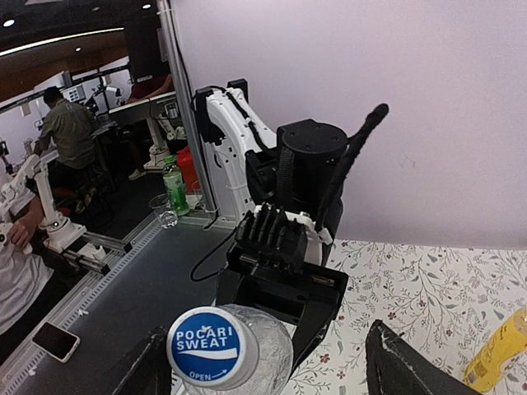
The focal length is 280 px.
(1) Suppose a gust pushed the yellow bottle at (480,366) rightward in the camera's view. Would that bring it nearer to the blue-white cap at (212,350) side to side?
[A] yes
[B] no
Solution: B
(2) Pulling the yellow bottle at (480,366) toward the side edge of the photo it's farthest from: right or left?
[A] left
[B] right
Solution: A
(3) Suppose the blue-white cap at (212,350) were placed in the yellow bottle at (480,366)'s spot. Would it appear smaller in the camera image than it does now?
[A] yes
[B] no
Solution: A
